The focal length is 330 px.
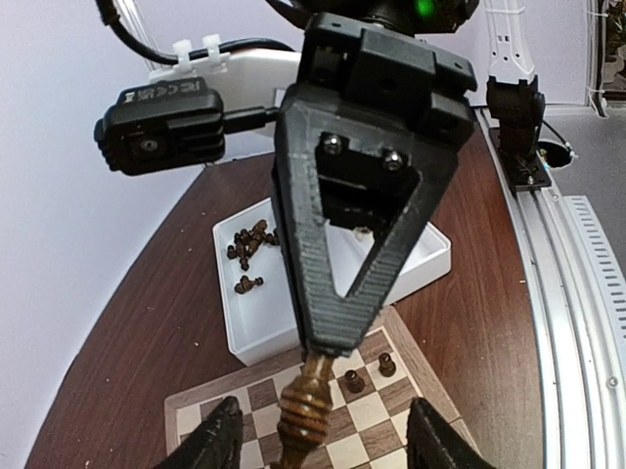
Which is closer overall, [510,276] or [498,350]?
[498,350]

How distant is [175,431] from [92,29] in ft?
2.71

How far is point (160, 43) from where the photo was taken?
675 mm

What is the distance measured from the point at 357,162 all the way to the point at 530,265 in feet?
1.09

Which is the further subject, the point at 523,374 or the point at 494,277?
the point at 494,277

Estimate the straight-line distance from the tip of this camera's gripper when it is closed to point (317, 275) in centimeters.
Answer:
4.4

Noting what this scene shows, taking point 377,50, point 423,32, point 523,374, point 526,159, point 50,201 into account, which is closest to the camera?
point 377,50

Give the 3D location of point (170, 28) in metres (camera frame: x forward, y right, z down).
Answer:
(0.644, -0.378, -0.539)

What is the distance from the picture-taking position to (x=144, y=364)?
413 millimetres

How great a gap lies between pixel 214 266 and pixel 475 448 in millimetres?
454

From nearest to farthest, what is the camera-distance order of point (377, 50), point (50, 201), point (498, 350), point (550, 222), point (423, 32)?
point (377, 50) → point (423, 32) → point (498, 350) → point (550, 222) → point (50, 201)

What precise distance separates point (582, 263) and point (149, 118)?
0.43 metres

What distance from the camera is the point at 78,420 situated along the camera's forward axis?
364 mm

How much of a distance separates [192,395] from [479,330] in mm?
322

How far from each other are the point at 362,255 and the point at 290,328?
0.14 m

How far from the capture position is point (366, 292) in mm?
97

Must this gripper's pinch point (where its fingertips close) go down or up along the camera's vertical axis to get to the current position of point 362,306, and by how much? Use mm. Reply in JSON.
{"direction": "up", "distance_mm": 35}

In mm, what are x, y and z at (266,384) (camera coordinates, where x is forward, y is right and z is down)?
(314, -57, 144)

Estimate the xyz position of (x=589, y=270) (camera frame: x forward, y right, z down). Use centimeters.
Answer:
(29.7, 31.2, 3.0)

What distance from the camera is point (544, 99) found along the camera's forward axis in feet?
1.21

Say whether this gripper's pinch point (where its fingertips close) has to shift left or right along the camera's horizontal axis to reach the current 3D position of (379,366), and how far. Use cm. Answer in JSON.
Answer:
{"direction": "right", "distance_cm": 5.1}

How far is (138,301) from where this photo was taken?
0.53m

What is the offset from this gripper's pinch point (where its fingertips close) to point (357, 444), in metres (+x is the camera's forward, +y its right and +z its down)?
(0.151, 0.029, 0.117)

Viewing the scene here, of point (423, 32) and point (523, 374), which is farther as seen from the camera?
point (523, 374)

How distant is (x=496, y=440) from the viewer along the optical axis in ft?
0.74

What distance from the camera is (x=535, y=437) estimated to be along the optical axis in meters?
0.21

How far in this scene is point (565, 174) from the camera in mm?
414
